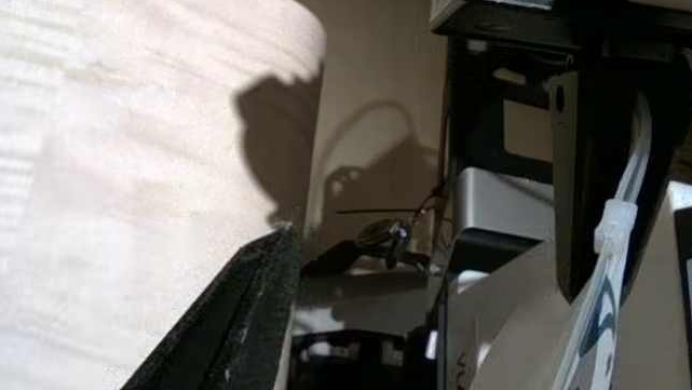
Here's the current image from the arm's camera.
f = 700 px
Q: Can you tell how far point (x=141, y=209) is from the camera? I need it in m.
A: approximately 0.345m
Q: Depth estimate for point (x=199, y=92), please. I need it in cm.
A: approximately 38.2cm
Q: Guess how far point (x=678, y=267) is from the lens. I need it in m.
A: approximately 0.275m
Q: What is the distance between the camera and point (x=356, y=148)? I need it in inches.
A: approximately 50.5in
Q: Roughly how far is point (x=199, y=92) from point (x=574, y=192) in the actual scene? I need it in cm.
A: approximately 24.2cm
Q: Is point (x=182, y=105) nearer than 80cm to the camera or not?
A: yes
